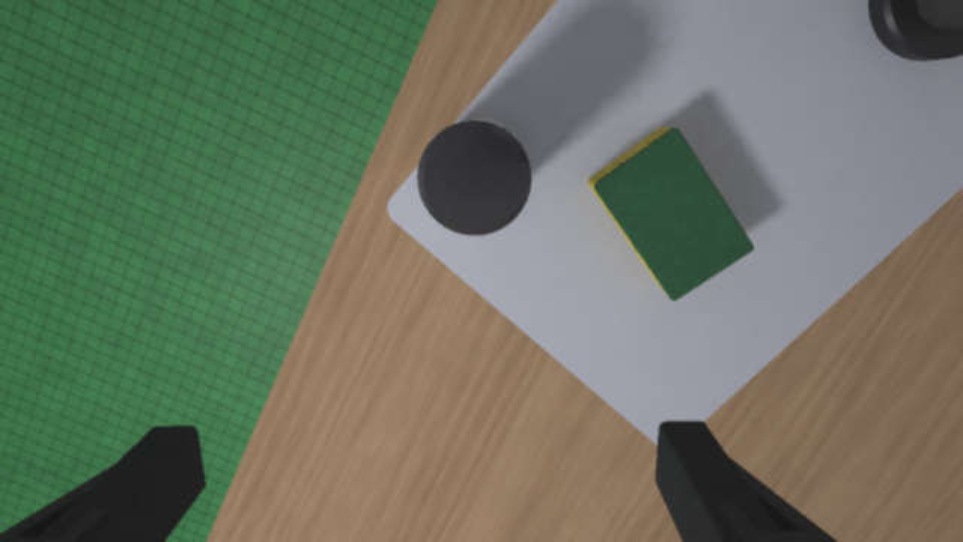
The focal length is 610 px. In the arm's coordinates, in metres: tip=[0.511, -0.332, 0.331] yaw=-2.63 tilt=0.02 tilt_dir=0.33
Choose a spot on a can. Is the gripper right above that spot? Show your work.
Can: pixel (474, 176)
Where the gripper would land: (479, 209)
Offset right in the picture ≈ -0.003 m
Offset up in the picture ≈ 0.019 m
Picture right, in the arm's axes = (cos(yaw), sin(yaw)) = (cos(-2.63), sin(-2.63)) = (-0.872, -0.490)
Picture up, in the arm's axes = (-sin(yaw), cos(yaw)) = (0.490, -0.872)
Move = offset right × picture right + offset up × picture up = -0.003 × (-0.872, -0.490) + 0.019 × (0.490, -0.872) = (0.012, -0.015) m
New position = tip + move = (0.511, -0.332) + (0.012, -0.015) = (0.523, -0.347) m
Length of the move = √(0.012² + (-0.015)²) = 0.019 m
Lined up (within 0.02 m)? 0.019 < 0.02, so yes
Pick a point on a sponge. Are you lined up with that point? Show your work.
Sponge: pixel (670, 213)
Where the gripper would land: (479, 209)
Offset right in the picture ≈ 0.132 m
Offset up in the picture ≈ -0.017 m
Picture right, in the arm's axes = (cos(yaw), sin(yaw)) = (cos(-2.63), sin(-2.63)) = (-0.872, -0.490)
Picture up, in the arm's axes = (-sin(yaw), cos(yaw)) = (0.490, -0.872)
Move = offset right × picture right + offset up × picture up = 0.132 × (-0.872, -0.490) + (-0.017) × (0.490, -0.872) = (-0.123, -0.050) m
New position = tip + move = (0.511, -0.332) + (-0.123, -0.050) = (0.388, -0.382) m
Length of the move = √((-0.123)² + (-0.050)²) = 0.133 m
Lined up (within 0.02 m)? 0.133 ≥ 0.02, so no
